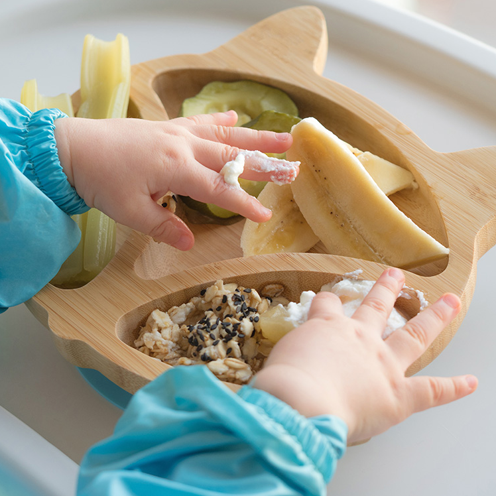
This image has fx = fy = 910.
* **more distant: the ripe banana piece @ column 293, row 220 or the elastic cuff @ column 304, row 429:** The ripe banana piece
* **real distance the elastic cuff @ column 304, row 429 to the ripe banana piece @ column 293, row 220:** 14.0 centimeters
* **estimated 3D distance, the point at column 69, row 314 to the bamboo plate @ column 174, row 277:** 4.8 centimeters
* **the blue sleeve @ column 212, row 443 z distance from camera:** 32.6 centimeters
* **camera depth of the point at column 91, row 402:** 40.8 centimeters
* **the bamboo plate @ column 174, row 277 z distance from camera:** 40.4 centimeters
